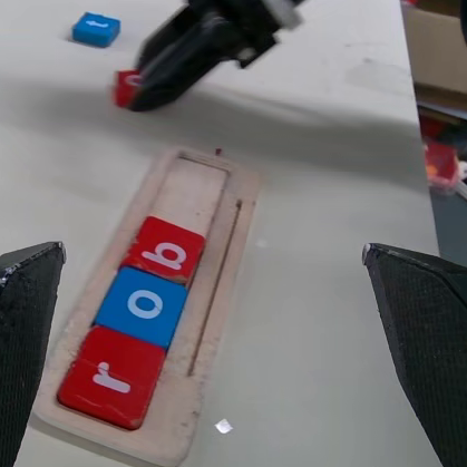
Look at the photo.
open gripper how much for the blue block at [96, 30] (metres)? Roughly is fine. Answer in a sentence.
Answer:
Width-wise, the blue block at [96, 30] comes in at 0.03 metres.
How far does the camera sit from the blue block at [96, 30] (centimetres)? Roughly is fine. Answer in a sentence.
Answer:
Measured from the camera, the blue block at [96, 30] is 33 centimetres away.
